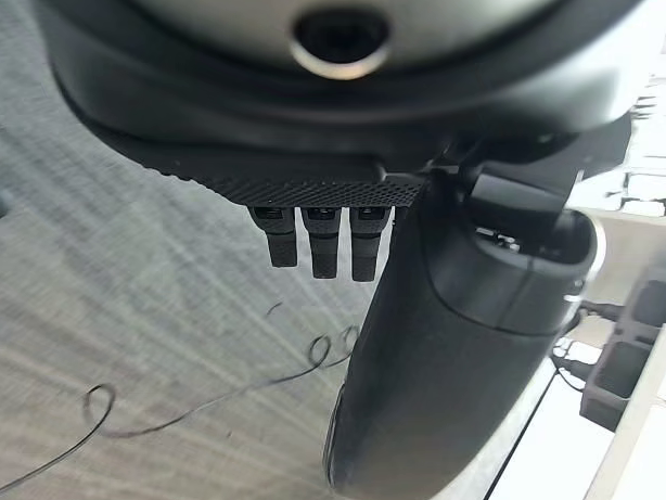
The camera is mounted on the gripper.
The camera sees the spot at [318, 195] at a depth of 8.9 centimeters.
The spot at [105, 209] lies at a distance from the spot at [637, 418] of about 134.9 centimeters.
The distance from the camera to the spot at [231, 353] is 73.8 centimeters.
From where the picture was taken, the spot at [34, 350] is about 53.0 centimeters away.
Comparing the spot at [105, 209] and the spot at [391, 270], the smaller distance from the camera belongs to the spot at [391, 270].
